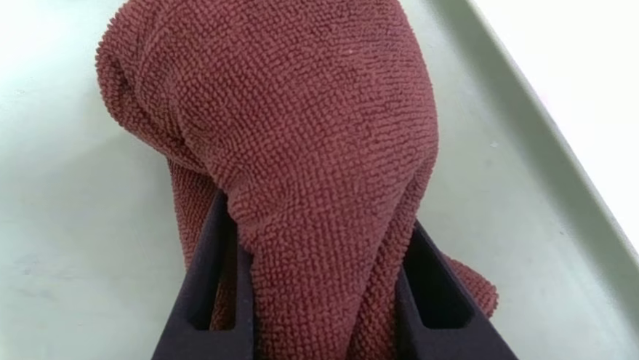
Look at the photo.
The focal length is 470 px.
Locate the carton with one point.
carton not visible
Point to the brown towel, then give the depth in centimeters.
(283, 105), 8.4 cm
